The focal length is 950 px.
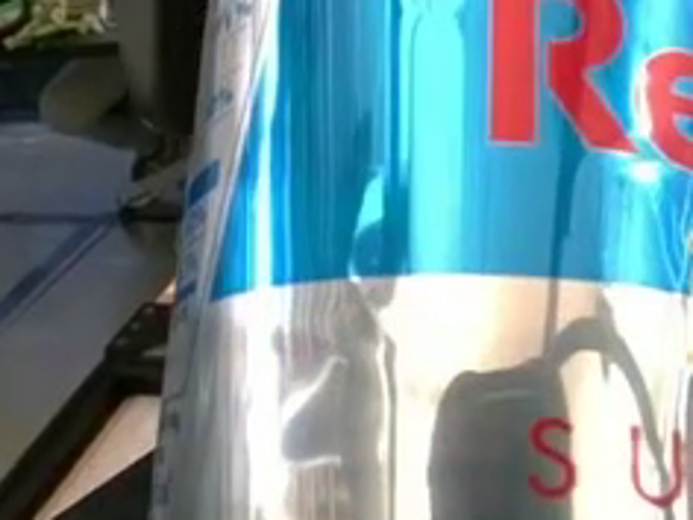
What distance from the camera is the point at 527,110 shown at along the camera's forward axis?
6.3 cm

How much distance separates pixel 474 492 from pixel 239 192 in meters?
0.028

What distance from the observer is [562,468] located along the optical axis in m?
0.055

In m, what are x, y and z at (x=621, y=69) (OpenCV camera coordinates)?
(0.018, -0.013, 0.064)

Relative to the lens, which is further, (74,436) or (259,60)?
(74,436)

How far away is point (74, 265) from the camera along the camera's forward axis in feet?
8.875

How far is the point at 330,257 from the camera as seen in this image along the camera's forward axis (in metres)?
0.064

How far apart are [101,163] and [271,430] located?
11.265 ft

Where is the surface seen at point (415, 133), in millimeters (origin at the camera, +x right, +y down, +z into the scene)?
(5, -9, 65)

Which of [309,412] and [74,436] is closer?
[309,412]

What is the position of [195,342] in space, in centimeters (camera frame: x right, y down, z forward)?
(-1.1, 0.6, 6.9)

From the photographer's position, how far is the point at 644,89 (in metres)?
0.064

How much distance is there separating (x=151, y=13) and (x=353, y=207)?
5.4 centimetres

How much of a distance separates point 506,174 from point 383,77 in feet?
0.041

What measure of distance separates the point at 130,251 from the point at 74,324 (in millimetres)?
374

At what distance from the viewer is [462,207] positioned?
61 mm

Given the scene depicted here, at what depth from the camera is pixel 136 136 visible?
2.745 meters

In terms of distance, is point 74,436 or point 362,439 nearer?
point 362,439

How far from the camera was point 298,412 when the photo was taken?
0.061 meters

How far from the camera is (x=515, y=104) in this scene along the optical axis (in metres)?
0.063
